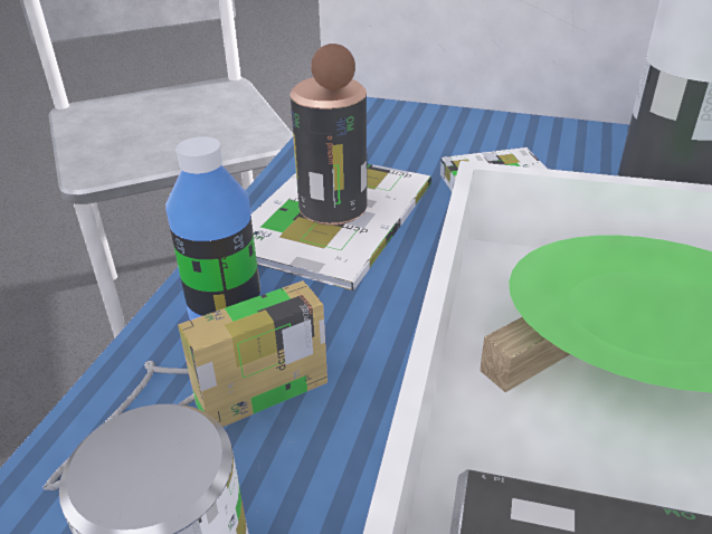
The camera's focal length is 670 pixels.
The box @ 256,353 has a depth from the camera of 0.428 metres.
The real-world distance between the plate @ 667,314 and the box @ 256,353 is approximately 0.283 metres.
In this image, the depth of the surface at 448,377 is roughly 0.478 metres.
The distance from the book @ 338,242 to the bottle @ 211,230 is 0.160 metres.
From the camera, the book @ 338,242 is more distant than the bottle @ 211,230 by 0.136 metres.
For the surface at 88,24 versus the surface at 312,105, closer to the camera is the surface at 312,105.
